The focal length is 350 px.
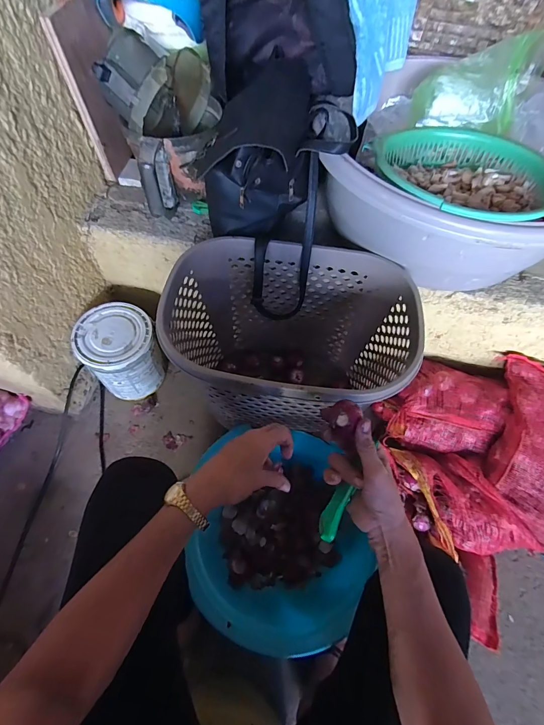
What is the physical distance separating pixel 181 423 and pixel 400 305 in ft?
1.983

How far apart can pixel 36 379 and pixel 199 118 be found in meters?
0.681

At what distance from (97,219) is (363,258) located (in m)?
0.580

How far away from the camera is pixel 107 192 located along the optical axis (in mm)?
794

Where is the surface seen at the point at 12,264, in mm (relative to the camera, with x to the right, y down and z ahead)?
(-456, -172, 609)

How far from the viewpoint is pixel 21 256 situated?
625 millimetres

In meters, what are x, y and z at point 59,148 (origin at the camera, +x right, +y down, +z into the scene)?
(-0.401, -0.404, 0.652)

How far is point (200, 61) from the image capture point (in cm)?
68.3

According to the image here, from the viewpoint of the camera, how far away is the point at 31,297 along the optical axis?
669mm

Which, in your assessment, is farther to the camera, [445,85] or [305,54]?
[445,85]

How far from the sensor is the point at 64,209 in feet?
2.290

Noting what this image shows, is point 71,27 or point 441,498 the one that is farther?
point 441,498

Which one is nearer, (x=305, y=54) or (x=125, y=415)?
(x=305, y=54)

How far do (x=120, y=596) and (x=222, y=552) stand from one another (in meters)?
0.461

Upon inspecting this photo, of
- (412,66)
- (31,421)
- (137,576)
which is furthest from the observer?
(31,421)

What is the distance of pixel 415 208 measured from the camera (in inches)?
20.48

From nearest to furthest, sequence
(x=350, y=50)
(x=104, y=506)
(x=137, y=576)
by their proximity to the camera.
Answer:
(x=137, y=576)
(x=104, y=506)
(x=350, y=50)

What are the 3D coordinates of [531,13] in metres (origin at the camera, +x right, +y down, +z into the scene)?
(0.522, -0.702, 0.695)

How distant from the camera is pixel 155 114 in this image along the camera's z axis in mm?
697

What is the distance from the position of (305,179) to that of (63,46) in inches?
18.37

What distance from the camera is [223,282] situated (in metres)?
0.760

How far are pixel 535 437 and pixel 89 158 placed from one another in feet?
3.670

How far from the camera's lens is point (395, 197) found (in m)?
0.529
